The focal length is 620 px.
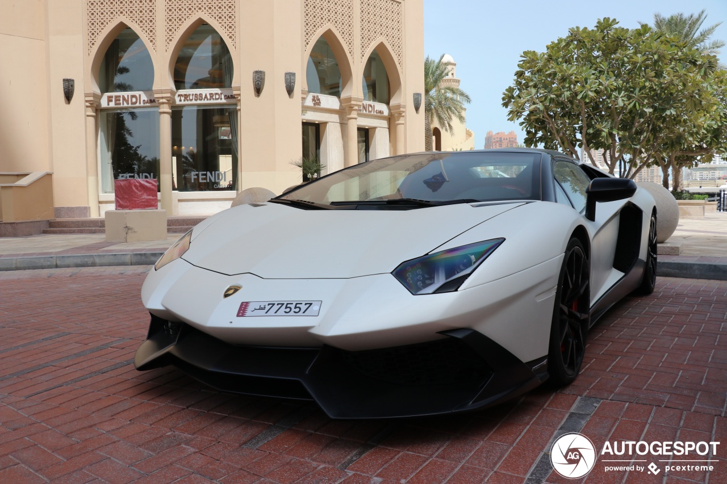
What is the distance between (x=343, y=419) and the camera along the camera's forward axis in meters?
2.08

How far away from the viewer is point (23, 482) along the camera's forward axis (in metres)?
1.99

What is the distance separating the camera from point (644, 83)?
1523 cm

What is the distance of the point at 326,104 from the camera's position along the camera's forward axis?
20.3 m

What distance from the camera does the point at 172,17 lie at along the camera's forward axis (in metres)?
18.1

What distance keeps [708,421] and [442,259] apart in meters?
1.22

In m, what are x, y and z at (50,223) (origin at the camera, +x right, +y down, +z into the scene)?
(-8.46, -0.51, 16.75)

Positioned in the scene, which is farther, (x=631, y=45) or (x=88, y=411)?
(x=631, y=45)

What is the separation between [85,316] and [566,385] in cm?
369

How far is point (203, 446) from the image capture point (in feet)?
7.34

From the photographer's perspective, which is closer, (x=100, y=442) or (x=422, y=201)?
(x=100, y=442)

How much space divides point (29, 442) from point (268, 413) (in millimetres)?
891

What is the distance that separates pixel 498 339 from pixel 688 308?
10.5 ft

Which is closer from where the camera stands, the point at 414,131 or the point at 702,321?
the point at 702,321

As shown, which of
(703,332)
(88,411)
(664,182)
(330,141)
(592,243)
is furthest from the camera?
(664,182)

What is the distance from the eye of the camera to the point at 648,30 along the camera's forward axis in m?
15.9

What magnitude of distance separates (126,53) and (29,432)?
18839 millimetres

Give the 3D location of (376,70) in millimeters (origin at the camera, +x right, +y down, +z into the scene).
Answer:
(481, -6199, 22297)

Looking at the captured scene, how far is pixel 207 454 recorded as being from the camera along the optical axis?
7.12 feet

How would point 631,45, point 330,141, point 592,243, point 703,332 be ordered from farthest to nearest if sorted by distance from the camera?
point 330,141 > point 631,45 > point 703,332 > point 592,243

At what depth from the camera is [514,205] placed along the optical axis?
2.73m

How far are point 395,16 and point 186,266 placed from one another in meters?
20.3

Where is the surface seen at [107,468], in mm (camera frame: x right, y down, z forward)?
(-858, 760, 2070)
